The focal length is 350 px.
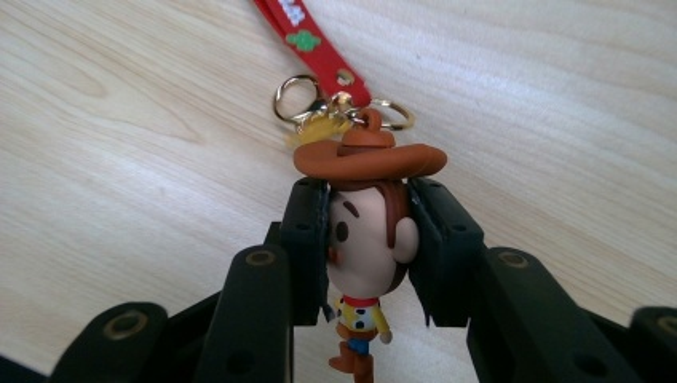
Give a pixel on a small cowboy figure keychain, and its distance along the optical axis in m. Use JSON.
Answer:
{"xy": [368, 240], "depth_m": 0.089}

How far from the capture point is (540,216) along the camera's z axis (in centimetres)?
15.4

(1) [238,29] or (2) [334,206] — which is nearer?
(2) [334,206]

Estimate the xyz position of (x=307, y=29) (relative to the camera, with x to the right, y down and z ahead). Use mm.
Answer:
(-11, -58, 124)

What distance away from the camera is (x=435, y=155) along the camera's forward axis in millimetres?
91

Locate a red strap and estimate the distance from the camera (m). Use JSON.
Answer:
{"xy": [308, 37], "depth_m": 0.123}

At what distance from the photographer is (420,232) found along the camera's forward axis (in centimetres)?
8.7

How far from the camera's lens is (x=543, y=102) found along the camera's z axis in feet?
0.49

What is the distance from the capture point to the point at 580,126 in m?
0.15

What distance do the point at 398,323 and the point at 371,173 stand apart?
0.321ft

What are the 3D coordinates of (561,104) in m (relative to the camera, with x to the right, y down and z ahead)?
(0.098, -0.038, 0.151)

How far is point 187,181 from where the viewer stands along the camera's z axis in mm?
158

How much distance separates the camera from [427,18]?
5.92 inches

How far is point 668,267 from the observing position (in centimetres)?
15.4

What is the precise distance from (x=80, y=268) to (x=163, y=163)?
0.06 meters

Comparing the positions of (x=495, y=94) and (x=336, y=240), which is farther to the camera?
(x=495, y=94)

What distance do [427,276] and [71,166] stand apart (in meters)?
0.17

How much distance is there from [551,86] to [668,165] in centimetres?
6.2

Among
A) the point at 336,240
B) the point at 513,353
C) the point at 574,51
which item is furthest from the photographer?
the point at 574,51
